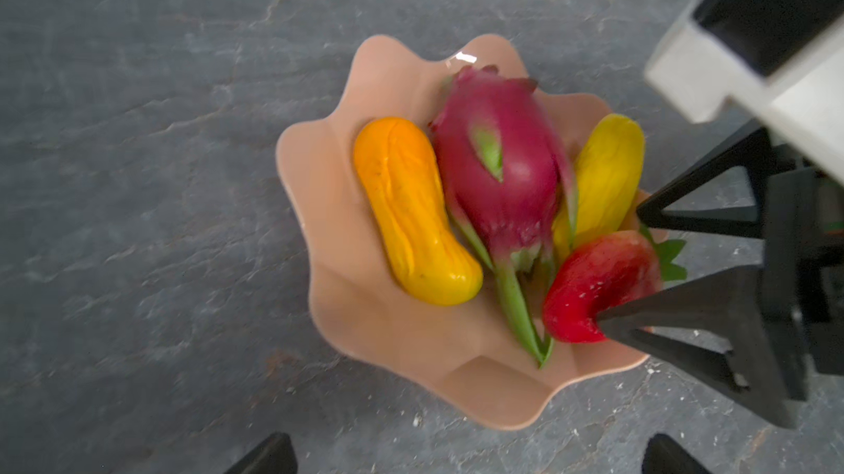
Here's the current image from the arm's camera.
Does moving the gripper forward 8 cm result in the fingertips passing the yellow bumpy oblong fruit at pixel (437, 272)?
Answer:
No.
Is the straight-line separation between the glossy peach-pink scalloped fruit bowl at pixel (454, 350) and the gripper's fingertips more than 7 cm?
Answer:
Yes.
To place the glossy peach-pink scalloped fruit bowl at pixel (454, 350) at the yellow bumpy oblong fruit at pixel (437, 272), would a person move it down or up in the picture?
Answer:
Up.
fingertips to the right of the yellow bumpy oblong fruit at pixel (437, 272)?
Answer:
Yes.
